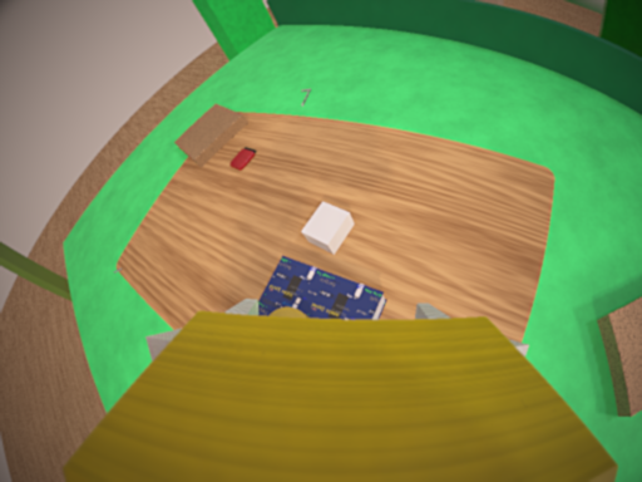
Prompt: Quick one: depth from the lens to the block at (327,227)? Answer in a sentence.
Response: I'd estimate 37.5 cm.

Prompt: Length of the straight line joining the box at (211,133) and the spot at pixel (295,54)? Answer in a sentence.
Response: It's about 34.4 cm.

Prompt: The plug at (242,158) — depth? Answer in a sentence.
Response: It's 52.7 cm away.

